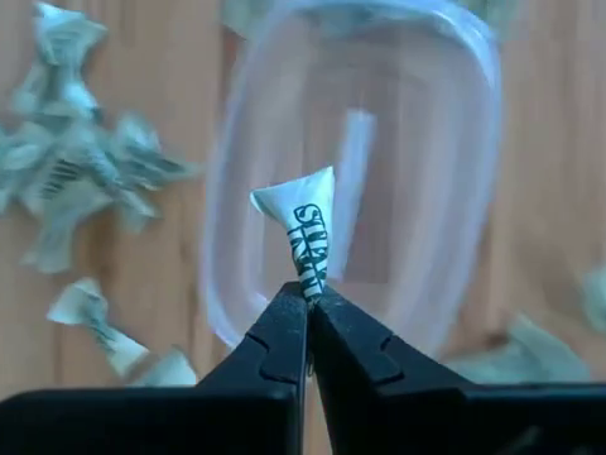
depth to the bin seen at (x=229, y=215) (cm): 21
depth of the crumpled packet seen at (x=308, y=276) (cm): 10
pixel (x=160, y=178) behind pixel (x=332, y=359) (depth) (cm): 12
